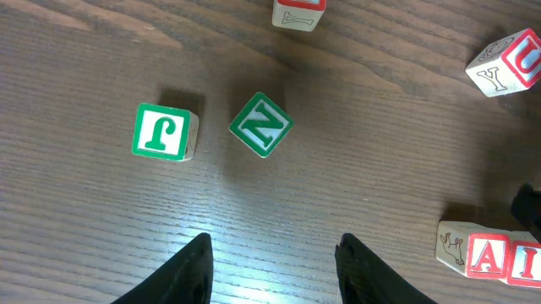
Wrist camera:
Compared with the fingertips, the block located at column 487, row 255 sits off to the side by 14 cm to the right.
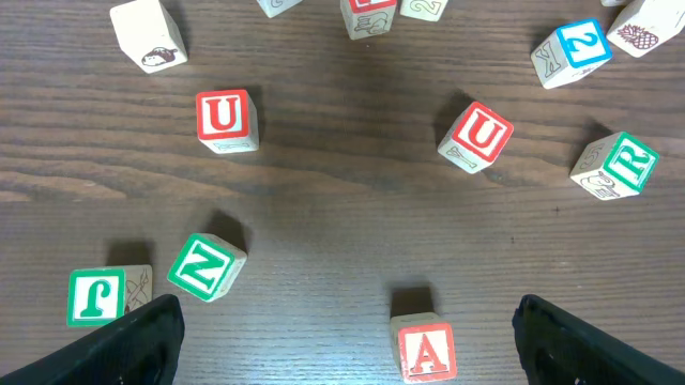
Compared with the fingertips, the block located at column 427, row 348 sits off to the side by 5 cm to the right.
